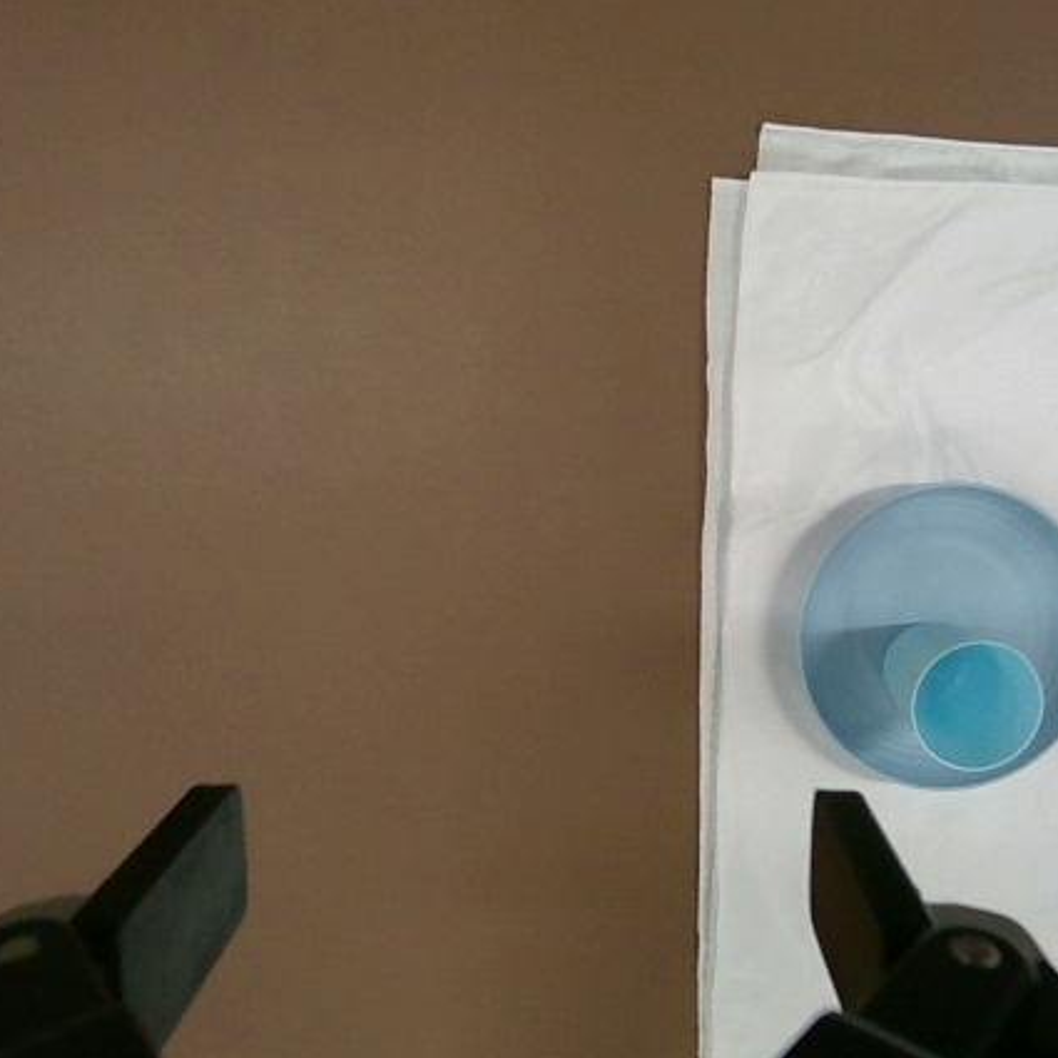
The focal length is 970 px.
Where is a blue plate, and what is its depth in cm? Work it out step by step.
Pixel: (904, 581)
Opposite edges: (949, 486), (949, 787)
Span in pixels = 787 - 486 = 301 px
Physical span ≈ 19.7 cm
Distance = focal length · physical span / span in pixels = 970 · 19.7 / 301 = 63.5 cm
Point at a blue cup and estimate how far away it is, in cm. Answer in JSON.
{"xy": [972, 700], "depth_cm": 58.9}
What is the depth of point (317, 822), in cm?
62.8
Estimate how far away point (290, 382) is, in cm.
61.2
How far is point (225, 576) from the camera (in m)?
0.617
